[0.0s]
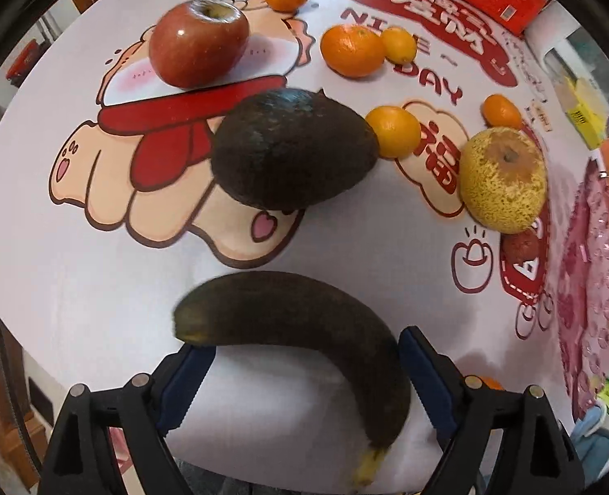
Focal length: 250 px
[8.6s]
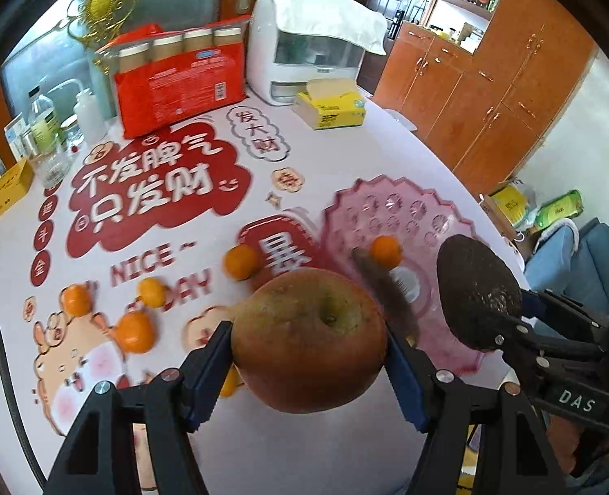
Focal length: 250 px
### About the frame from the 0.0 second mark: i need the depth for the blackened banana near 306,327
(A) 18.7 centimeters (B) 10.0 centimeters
(B)

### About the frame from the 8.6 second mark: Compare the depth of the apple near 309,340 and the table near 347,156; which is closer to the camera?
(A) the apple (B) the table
(A)

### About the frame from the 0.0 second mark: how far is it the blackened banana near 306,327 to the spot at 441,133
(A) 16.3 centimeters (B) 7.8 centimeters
(A)

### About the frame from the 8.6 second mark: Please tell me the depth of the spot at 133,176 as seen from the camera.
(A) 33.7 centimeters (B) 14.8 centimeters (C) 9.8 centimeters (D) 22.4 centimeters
(A)

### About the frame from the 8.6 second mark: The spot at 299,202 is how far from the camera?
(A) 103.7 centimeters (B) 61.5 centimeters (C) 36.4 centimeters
(C)

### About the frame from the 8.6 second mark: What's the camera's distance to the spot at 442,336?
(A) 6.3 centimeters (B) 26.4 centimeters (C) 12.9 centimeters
(B)

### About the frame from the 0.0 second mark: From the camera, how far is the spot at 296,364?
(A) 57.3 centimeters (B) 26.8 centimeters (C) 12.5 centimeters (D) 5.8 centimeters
(C)

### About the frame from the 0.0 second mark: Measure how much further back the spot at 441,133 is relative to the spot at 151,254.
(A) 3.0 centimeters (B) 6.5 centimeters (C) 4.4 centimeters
(A)

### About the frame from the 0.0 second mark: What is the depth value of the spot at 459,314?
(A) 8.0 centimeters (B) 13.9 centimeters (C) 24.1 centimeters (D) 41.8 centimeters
(B)

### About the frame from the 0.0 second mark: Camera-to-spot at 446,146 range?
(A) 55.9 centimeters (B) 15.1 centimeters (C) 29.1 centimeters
(B)

